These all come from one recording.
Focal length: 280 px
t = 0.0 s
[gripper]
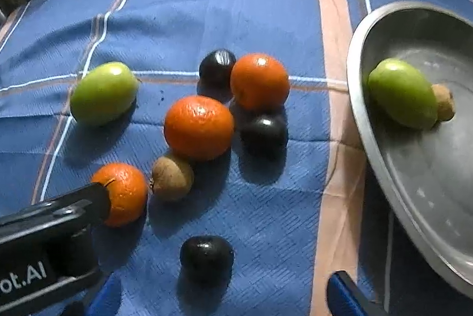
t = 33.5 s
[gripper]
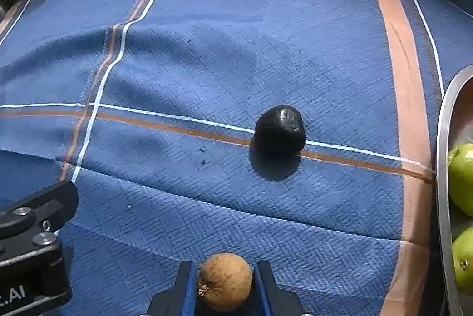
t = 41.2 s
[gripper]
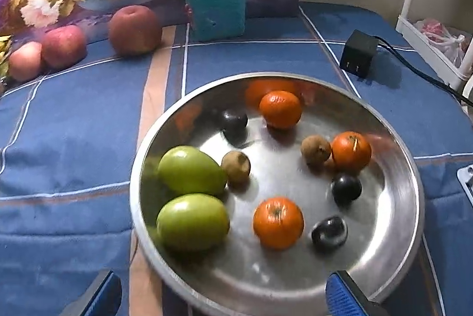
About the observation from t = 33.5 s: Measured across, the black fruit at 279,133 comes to 3 cm.
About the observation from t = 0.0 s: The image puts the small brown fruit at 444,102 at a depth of 14 cm.
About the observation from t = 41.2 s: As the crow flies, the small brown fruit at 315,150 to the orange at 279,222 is 8 cm.
